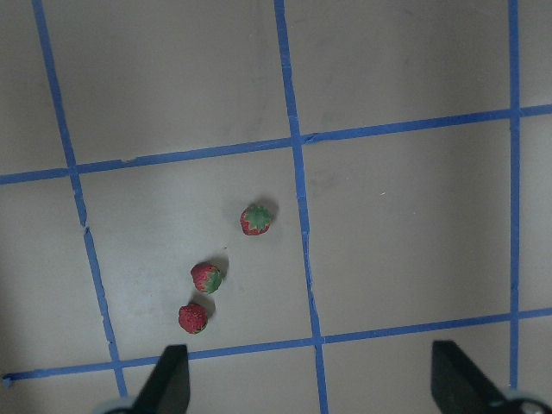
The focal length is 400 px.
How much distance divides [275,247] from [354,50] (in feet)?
0.750

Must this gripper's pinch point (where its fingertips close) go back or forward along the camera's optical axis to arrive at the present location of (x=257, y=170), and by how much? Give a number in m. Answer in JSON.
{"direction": "forward", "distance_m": 0.279}

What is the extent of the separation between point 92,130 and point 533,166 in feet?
1.581

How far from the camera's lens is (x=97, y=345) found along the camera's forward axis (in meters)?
0.480

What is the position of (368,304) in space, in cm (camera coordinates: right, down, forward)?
(10.8, 11.3, 47.4)

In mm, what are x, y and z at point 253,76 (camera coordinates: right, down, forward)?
(-25, -138, 418)

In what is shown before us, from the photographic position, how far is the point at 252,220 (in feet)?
1.379

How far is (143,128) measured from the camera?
0.427 metres

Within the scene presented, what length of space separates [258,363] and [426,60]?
394mm

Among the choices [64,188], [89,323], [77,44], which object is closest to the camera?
[77,44]

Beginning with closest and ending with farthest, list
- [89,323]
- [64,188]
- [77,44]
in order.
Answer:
[77,44]
[64,188]
[89,323]

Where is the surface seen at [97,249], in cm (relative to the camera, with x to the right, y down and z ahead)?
(-20.4, 4.7, 45.4)

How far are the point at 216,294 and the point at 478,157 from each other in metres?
0.332

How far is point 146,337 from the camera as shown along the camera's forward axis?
0.479 metres

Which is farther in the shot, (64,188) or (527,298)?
(527,298)

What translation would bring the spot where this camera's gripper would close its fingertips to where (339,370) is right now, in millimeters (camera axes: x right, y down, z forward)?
(64, 142, 332)

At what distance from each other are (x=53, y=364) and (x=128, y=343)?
96mm

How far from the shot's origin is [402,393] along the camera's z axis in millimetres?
500

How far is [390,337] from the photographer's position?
0.484 m

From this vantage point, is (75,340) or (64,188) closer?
(64,188)

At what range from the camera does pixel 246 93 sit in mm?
422

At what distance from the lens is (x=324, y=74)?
1.375 ft

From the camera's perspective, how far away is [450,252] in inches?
18.21

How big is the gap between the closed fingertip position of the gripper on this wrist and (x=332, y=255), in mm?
305

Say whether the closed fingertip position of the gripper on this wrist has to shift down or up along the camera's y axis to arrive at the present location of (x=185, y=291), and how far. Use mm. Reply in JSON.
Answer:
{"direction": "down", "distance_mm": 39}
